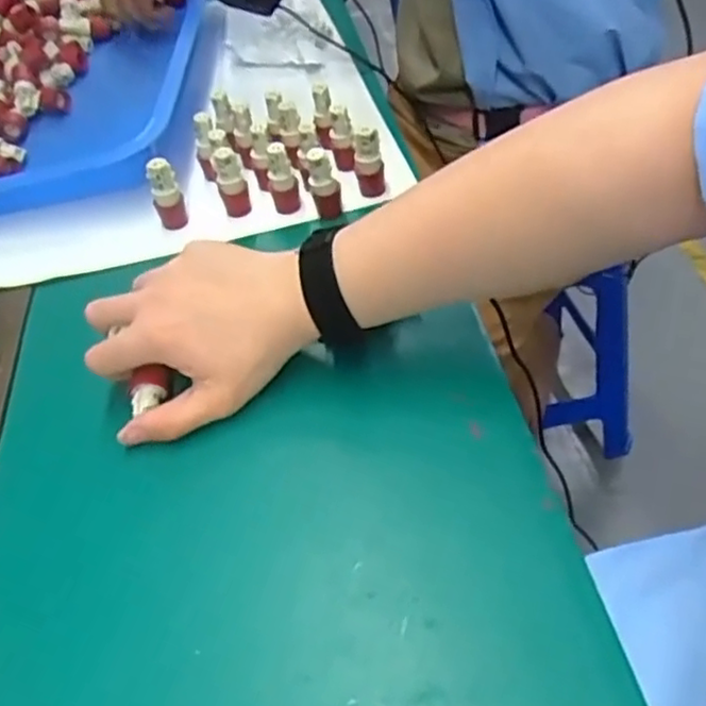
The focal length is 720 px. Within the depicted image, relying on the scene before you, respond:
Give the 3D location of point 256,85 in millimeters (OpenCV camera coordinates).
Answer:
(-99, -276, 744)

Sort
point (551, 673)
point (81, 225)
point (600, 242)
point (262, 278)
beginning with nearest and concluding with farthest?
point (551, 673) → point (600, 242) → point (262, 278) → point (81, 225)

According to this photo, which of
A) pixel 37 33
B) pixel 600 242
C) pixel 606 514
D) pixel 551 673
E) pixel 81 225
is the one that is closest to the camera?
pixel 551 673

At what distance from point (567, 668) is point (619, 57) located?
650mm

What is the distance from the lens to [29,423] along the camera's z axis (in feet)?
1.433

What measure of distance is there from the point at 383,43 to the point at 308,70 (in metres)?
0.296

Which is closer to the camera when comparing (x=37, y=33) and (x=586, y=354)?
(x=37, y=33)

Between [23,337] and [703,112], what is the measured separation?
1.397ft

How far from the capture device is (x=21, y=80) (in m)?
0.701

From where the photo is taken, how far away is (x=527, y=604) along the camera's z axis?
332 mm

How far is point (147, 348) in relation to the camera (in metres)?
0.404

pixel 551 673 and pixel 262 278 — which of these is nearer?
pixel 551 673

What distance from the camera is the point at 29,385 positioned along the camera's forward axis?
1.501ft

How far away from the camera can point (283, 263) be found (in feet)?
1.355

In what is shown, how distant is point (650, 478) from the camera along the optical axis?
1170mm

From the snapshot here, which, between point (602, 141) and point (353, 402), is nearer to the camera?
point (602, 141)

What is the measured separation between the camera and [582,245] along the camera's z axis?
361mm

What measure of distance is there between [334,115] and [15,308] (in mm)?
280

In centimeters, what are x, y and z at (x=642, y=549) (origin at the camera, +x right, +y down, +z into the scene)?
(18.2, 12.3, 45.3)

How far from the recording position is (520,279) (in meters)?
0.381

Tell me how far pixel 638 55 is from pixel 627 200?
19.91 inches

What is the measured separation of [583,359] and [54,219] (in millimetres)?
983

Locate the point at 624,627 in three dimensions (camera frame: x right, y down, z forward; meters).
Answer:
(0.158, 0.159, 0.418)
